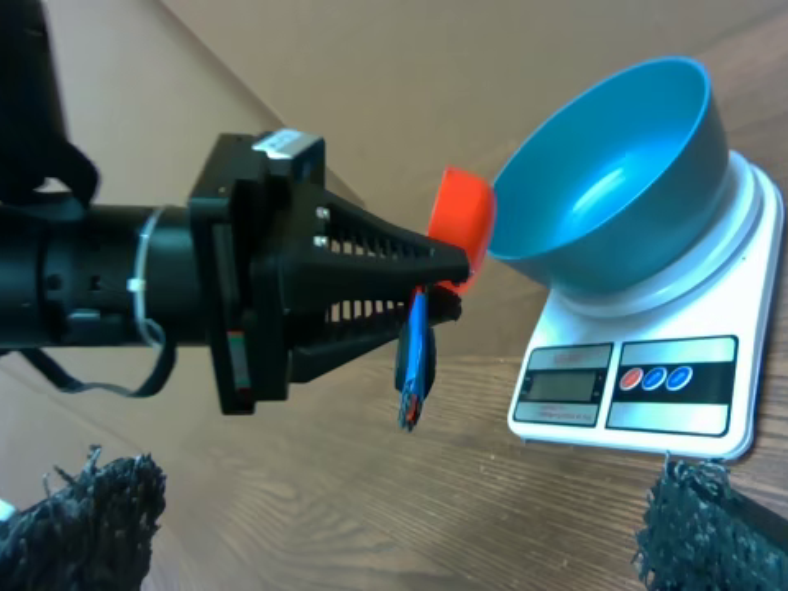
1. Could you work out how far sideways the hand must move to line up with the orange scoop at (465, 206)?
Right: 2.4 cm.
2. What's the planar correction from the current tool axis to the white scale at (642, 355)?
Right: 13.4 cm, then down: 9.0 cm.
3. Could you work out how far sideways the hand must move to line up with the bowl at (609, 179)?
Right: 14.9 cm.
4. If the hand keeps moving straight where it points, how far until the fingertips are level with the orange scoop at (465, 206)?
Approximately 16.9 cm.
